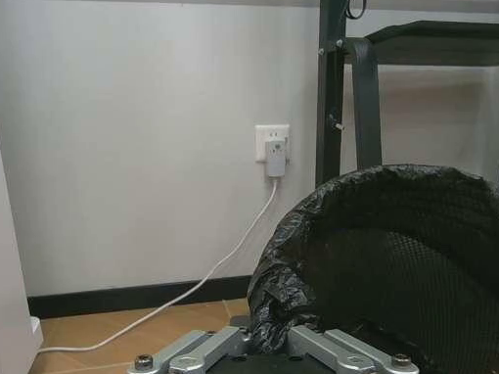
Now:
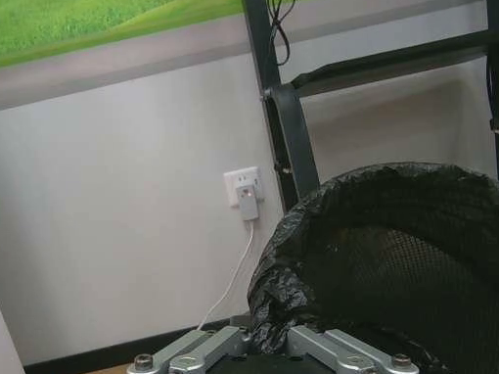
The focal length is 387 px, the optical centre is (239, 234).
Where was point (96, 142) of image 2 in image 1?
[129, 62]
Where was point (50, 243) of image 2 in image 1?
[54, 164]
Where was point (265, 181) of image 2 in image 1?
[295, 143]
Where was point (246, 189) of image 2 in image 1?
[278, 144]
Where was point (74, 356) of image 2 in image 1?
[57, 296]
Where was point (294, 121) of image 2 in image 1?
[368, 75]
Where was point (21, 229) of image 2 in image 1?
[22, 142]
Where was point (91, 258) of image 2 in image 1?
[97, 190]
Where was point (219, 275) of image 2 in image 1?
[230, 230]
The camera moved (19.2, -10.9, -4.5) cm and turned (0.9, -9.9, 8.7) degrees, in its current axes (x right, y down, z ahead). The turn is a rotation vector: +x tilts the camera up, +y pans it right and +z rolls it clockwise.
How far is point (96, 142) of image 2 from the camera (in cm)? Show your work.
Match in image 1: (129, 62)
Lens distortion: small
With the camera's turn undone = (129, 62) rotated by (-0.9, 9.9, -8.7) degrees = (176, 88)
Shift in x = 176 - 96 = 80 px
Pixels from centre = 176 - 239 = -63 px
Depth = (focal length * move right - pixels from centre * move ahead) / shift = (387 * 19.2 - (-63) * (-4.5)) / 80 = (7430.4 - 283.5) / 80 = 7146.9 / 80 = 89.3 cm
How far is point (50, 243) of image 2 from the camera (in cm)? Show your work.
Match in image 1: (54, 164)
Lens distortion: small
With the camera's turn undone = (54, 164) rotated by (-0.9, 9.9, -8.7) degrees = (123, 197)
Shift in x = 123 - 50 = 73 px
Pixels from centre = 123 - 239 = -116 px
Depth = (focal length * move right - pixels from centre * move ahead) / shift = (387 * 19.2 - (-116) * (-4.5)) / 73 = (7430.4 - 522) / 73 = 6908.4 / 73 = 94.6 cm
